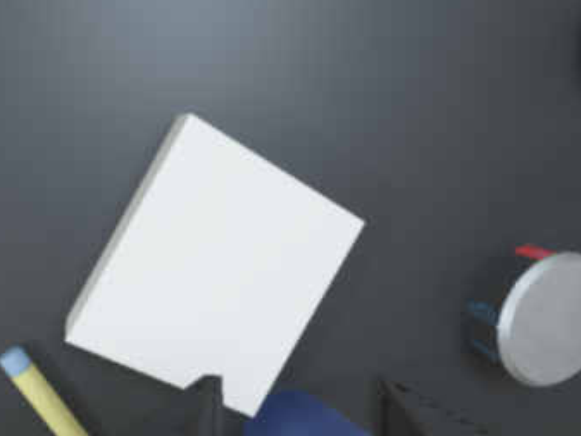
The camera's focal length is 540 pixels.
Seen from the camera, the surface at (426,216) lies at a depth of 32.5 cm.
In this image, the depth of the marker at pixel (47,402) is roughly 24.9 cm.
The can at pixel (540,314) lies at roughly 32.3 cm from the camera.
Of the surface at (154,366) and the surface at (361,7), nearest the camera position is the surface at (154,366).
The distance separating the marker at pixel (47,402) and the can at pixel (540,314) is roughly 27.6 cm.
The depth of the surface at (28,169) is 24.1 cm.
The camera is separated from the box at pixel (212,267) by 24.8 cm.
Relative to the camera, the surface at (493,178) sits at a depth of 33.8 cm.
